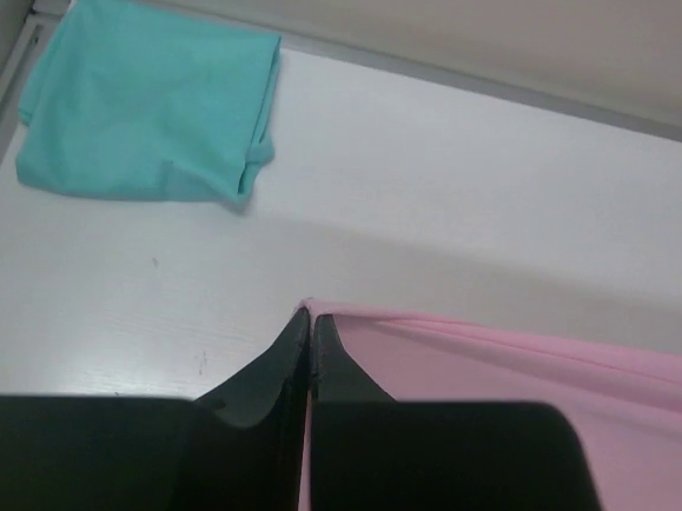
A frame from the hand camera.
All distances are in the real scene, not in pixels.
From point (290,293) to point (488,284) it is 20 cm.
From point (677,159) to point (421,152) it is 36 cm.
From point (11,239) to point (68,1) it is 29 cm.
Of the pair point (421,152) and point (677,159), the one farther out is point (677,159).
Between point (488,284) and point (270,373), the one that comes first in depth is point (270,373).
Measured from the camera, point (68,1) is 51 cm away.
